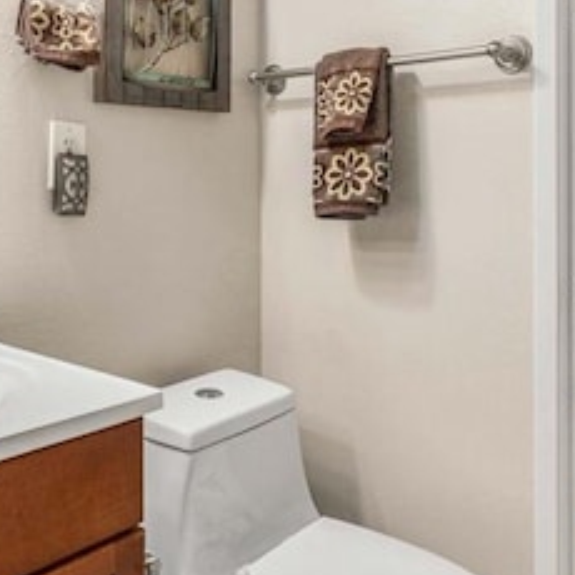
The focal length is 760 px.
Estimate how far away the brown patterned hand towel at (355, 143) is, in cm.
155.4
